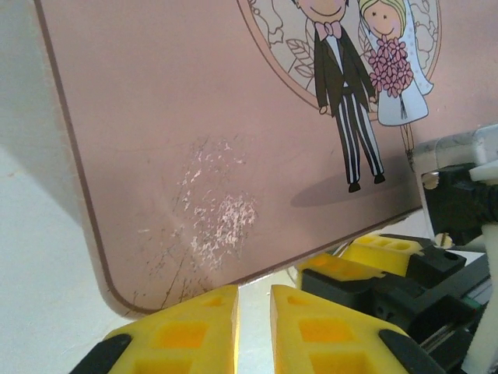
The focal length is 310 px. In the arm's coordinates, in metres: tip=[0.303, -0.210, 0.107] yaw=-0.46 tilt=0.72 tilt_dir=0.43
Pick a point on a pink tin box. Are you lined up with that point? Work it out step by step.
Pink tin box: pixel (194, 117)
Where the gripper would land, going straight down: (239, 293)
Offset right in the image ≈ -0.015 m
Offset up in the image ≈ 0.058 m
Image right, in the arm's axes = (cos(yaw), sin(yaw)) = (cos(-0.46), sin(-0.46)) = (0.896, -0.444)
Image up, in the arm's axes = (-sin(yaw), cos(yaw)) = (0.444, 0.896)
Move = offset right * image right + offset up * image up = -0.015 * (0.896, -0.444) + 0.058 * (0.444, 0.896) = (0.012, 0.059) m
New position = tip + move = (0.303, -0.210) + (0.012, 0.059) = (0.315, -0.151) m
Length of the move = sqrt(0.012^2 + 0.059^2) = 0.060 m
Lined up (within 0.02 m)? 0.060 >= 0.02, so no
